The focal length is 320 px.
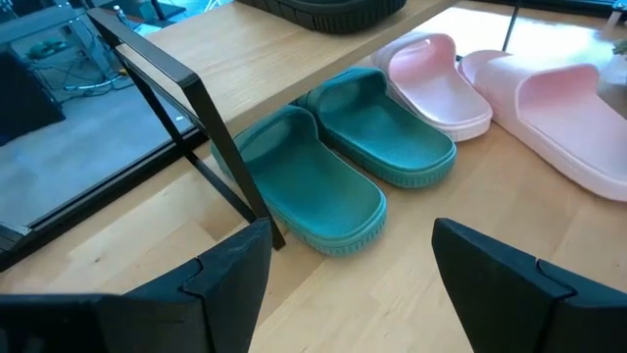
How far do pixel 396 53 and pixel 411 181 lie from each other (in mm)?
204

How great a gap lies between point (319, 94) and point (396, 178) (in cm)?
13.3

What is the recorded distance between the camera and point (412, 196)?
0.315m

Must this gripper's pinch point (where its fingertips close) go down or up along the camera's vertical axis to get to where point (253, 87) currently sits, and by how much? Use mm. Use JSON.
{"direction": "up", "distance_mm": 81}

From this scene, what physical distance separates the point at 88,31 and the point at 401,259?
3.476 m

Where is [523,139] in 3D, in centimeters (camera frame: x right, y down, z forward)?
(22.5, -4.3, 34.1)

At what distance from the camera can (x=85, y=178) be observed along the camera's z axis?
1.876 meters

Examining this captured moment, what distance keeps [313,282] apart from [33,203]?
2213 mm

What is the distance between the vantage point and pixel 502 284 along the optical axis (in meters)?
0.072

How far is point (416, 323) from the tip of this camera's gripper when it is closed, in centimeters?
16.5

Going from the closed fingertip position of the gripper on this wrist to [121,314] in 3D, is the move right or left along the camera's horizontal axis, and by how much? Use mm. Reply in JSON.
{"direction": "left", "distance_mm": 39}

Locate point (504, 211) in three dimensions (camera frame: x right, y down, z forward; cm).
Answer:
(17.2, 2.9, 28.8)

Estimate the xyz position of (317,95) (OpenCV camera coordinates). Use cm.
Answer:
(0.2, -9.6, 36.6)

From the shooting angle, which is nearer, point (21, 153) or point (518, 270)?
point (518, 270)

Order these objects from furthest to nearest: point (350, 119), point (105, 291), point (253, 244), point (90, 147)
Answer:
point (90, 147) > point (350, 119) > point (105, 291) > point (253, 244)

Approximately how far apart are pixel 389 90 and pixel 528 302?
36.0 cm

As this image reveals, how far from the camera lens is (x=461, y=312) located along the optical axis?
8.9 cm

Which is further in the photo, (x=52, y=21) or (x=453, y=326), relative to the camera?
(x=52, y=21)

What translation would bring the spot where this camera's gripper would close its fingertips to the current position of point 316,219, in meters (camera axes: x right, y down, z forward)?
(-0.010, 0.016, 0.173)

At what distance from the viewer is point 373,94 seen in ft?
1.284

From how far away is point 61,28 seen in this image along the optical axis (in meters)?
2.665

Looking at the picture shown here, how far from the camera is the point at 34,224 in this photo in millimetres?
342

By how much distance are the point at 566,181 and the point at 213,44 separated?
0.353 metres

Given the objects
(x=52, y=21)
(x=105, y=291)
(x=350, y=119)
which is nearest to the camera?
(x=105, y=291)

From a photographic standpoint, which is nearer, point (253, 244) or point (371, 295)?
point (253, 244)

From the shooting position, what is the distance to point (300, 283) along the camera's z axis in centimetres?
26.9

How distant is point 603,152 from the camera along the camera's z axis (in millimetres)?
297
